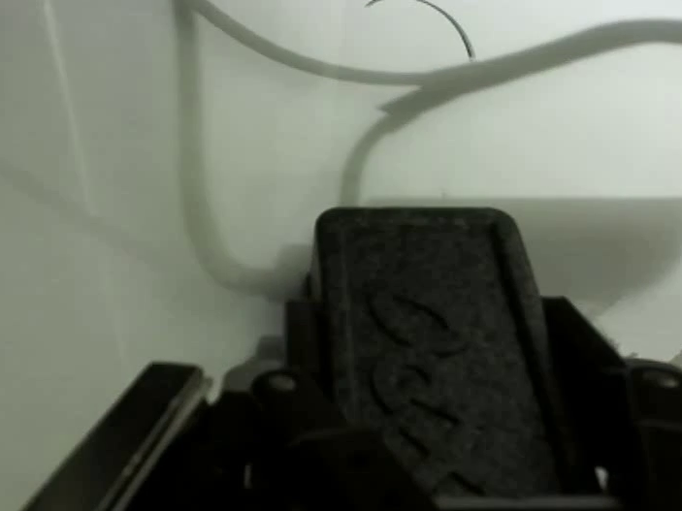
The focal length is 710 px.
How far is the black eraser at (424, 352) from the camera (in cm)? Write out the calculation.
True size: about 4.5 cm
Edges: (326, 361), (546, 342)
Size in pixels = sqrt((546 - 326)^2 + (361 - 342)^2) = 221 px
Depth = focal length * true size / size in pixels = 710 * 4.5 / 221 = 14.5 cm
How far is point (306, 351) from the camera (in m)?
0.138
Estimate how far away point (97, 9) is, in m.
0.332
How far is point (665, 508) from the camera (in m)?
0.086
